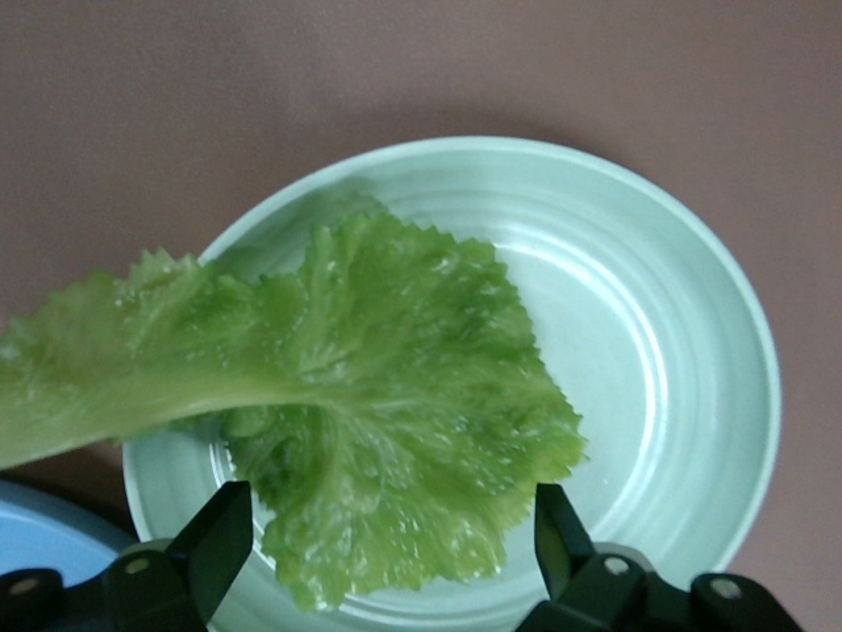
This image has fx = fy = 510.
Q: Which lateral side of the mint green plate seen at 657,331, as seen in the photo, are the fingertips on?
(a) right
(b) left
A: (b)
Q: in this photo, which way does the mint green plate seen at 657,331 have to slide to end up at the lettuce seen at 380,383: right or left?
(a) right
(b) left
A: (b)
